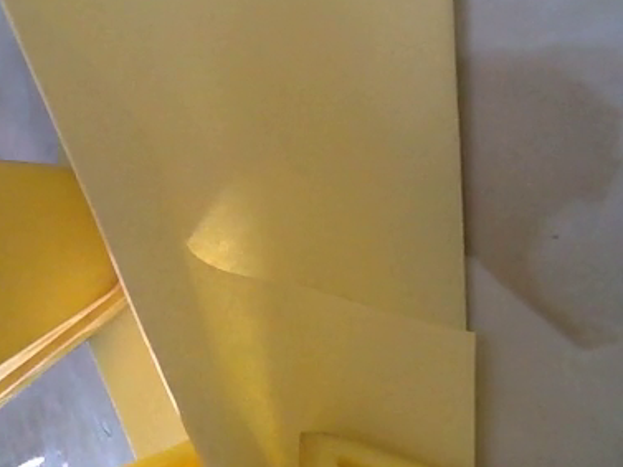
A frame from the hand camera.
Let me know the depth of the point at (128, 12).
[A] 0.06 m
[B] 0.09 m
[B] 0.09 m
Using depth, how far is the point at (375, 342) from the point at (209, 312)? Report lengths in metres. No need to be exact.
0.02 m
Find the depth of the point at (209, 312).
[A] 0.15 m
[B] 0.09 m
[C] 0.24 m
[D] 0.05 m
[B] 0.09 m
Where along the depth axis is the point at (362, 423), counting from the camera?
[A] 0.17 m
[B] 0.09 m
[B] 0.09 m
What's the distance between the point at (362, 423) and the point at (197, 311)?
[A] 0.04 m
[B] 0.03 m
[B] 0.03 m
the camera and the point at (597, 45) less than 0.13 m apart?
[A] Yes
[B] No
[A] Yes
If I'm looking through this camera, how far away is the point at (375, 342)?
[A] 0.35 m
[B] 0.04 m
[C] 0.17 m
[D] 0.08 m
[D] 0.08 m
